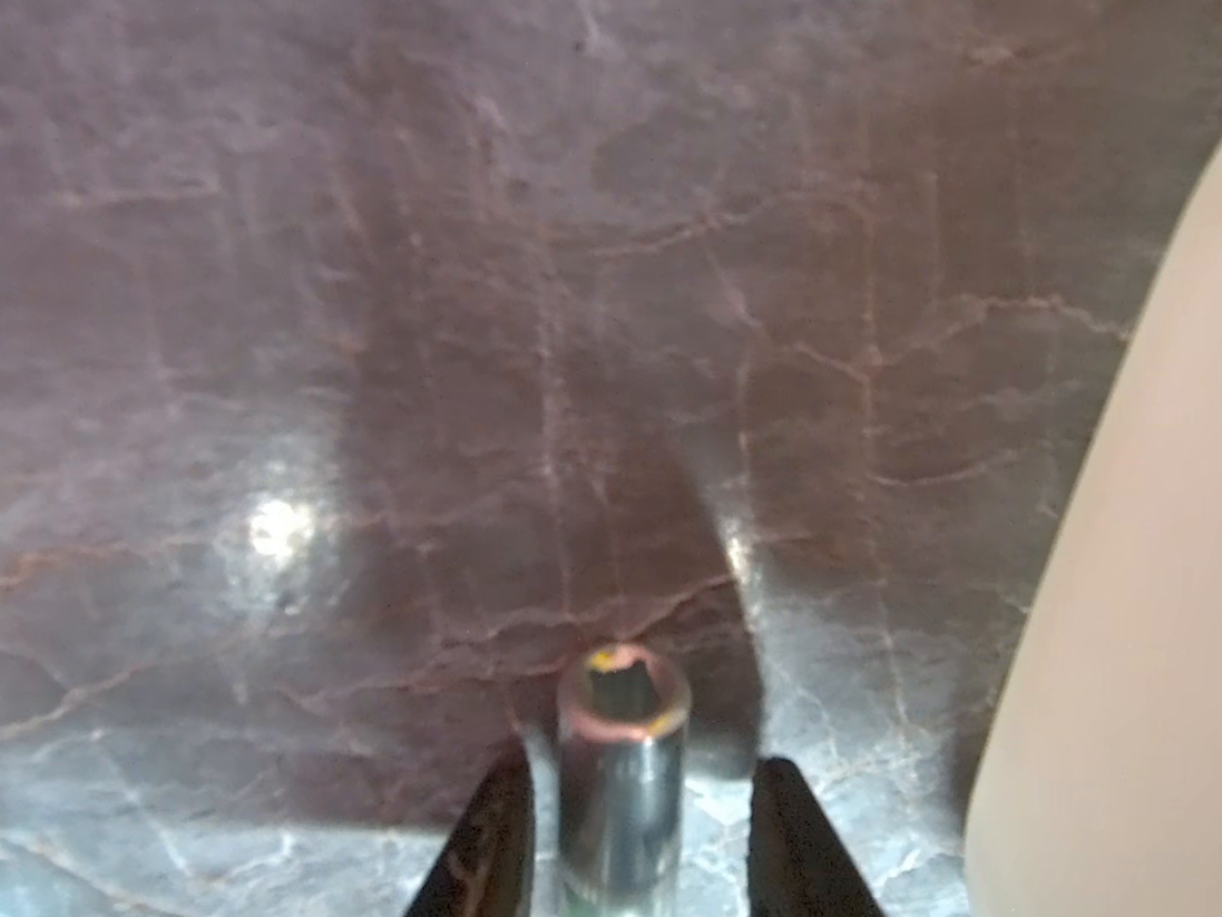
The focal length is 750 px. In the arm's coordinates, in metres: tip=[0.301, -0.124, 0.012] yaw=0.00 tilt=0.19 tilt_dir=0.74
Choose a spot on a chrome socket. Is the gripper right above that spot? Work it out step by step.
Chrome socket: at (622, 822)
Going straight down, the gripper lands at: (640, 798)
Error right in the image ≈ -0.003 m
Error up in the image ≈ 0.001 m
Image right, in the arm's axes = (cos(yaw), sin(yaw)) = (cos(0.00), sin(0.00)) = (1.000, 0.000)
Image up, in the arm's axes = (-sin(yaw), cos(yaw)) = (0.000, 1.000)
Move = error right × image right + error up × image up = -0.003 × (1.000, 0.000) + 0.001 × (0.000, 1.000) = (-0.003, 0.001) m
Goal = tip + move = (0.301, -0.124) + (-0.003, 0.001) = (0.298, -0.123) m
Length of the move = √((-0.003)² + 0.001²) = 0.003 m
Lined up (within 0.02 m)? 0.003 < 0.02, so yes
